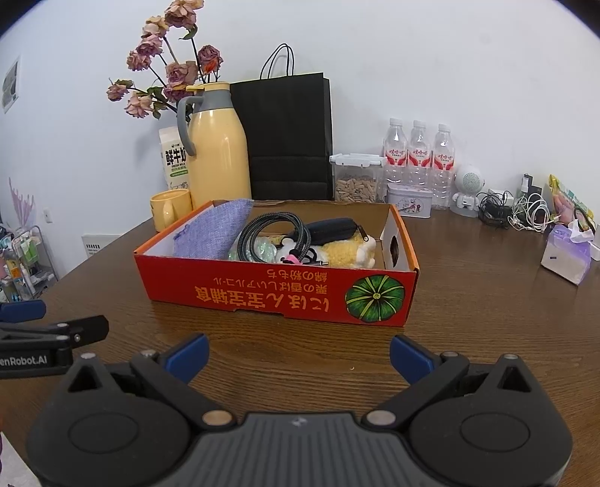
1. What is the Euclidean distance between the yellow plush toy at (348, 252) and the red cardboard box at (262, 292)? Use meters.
roughly 0.109 meters
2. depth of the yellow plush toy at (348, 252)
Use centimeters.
32.0 centimeters, roughly.
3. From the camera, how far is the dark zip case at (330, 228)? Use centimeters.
Estimated at 34.2 centimeters.
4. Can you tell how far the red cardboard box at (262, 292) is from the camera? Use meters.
It's roughly 0.290 meters from the lens.
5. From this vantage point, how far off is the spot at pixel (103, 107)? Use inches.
Somewhere near 29.5 inches.
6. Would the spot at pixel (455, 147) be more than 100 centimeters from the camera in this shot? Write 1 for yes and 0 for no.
0
